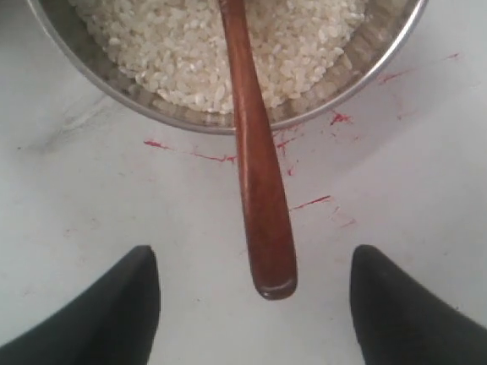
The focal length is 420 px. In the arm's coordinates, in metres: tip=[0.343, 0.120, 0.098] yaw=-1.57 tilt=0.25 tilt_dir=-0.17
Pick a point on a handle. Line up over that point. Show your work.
Handle: pixel (261, 187)
Where the gripper would land: (246, 274)
Gap right in the image ≈ 0.005 m
Gap up in the image ≈ 0.029 m
Image right, in the arm's axes = (cos(yaw), sin(yaw)) = (cos(-1.57), sin(-1.57)) = (0.001, -1.000)
Image up, in the arm's axes = (-sin(yaw), cos(yaw)) = (1.000, 0.001)
Move = gap right × image right + gap up × image up = 0.005 × (0.001, -1.000) + 0.029 × (1.000, 0.001) = (0.029, -0.005) m
New position = tip + move = (0.343, 0.120) + (0.029, -0.005) = (0.372, 0.115) m
Distance to move = √(0.029² + (-0.005)²) = 0.029 m
Already lined up (within 0.02 m)? 0.029 ≥ 0.02, so no
